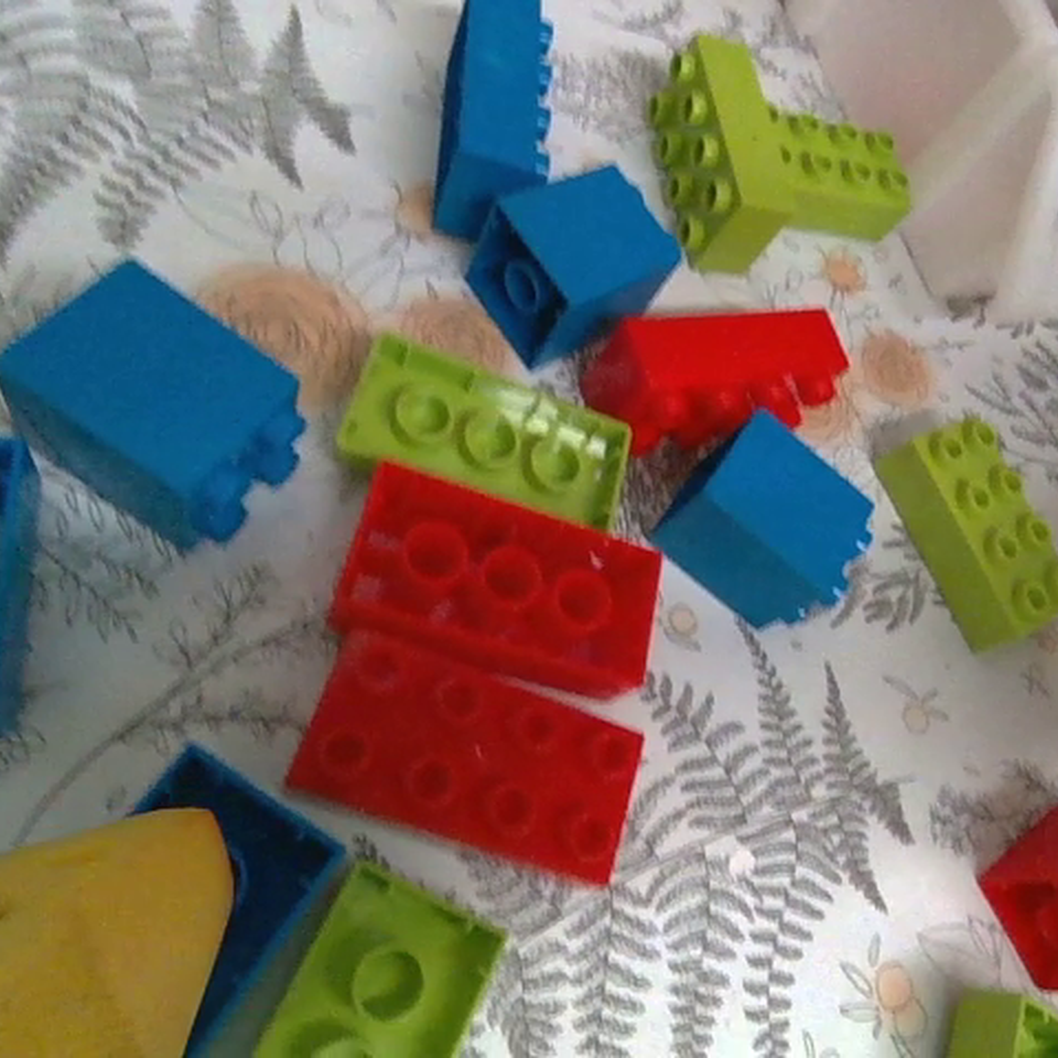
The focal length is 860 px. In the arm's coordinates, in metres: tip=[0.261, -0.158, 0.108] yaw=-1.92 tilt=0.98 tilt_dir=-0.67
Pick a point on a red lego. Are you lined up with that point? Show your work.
Red lego: at (419, 739)
Spot straight below the gripper: (454, 892)
Offset right in the image ≈ -0.013 m
Offset up in the image ≈ 0.025 m
Image right, in the arm's axes = (cos(yaw), sin(yaw)) = (cos(-1.92), sin(-1.92)) = (-0.342, -0.940)
Image up, in the arm's axes = (-sin(yaw), cos(yaw)) = (0.940, -0.342)
Move = offset right × image right + offset up × image up = -0.013 × (-0.342, -0.940) + 0.025 × (0.940, -0.342) = (0.028, 0.004) m
New position = tip + move = (0.261, -0.158) + (0.028, 0.004) = (0.289, -0.154) m
Length of the move = √(0.028² + 0.004²) = 0.028 m
Lined up (within 0.02 m)? 0.028 ≥ 0.02, so no
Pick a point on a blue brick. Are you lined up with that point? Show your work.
Blue brick: at (131, 386)
Spot straight below the gripper: (454, 892)
Offset right in the image ≈ -0.071 m
Offset up in the image ≈ 0.079 m
Image right, in the arm's axes = (cos(yaw), sin(yaw)) = (cos(-1.92), sin(-1.92)) = (-0.342, -0.940)
Image up, in the arm's axes = (-sin(yaw), cos(yaw)) = (0.940, -0.342)
Move = offset right × image right + offset up × image up = -0.071 × (-0.342, -0.940) + 0.079 × (0.940, -0.342) = (0.099, 0.040) m
New position = tip + move = (0.261, -0.158) + (0.099, 0.040) = (0.360, -0.118) m
Length of the move = √(0.099² + 0.040²) = 0.107 m
Lined up (within 0.02 m)? 0.107 ≥ 0.02, so no
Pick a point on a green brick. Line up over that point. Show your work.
Green brick: at (435, 413)
Spot straight below the gripper: (454, 892)
Offset right in the image ≈ -0.015 m
Offset up in the image ≈ 0.102 m
Image right, in the arm's axes = (cos(yaw), sin(yaw)) = (cos(-1.92), sin(-1.92)) = (-0.342, -0.940)
Image up, in the arm's axes = (-sin(yaw), cos(yaw)) = (0.940, -0.342)
Move = offset right × image right + offset up × image up = -0.015 × (-0.342, -0.940) + 0.102 × (0.940, -0.342) = (0.101, -0.021) m
New position = tip + move = (0.261, -0.158) + (0.101, -0.021) = (0.362, -0.179) m
Length of the move = √(0.101² + (-0.021)²) = 0.103 m
Lined up to begin with (within 0.02 m)? 0.103 ≥ 0.02, so no
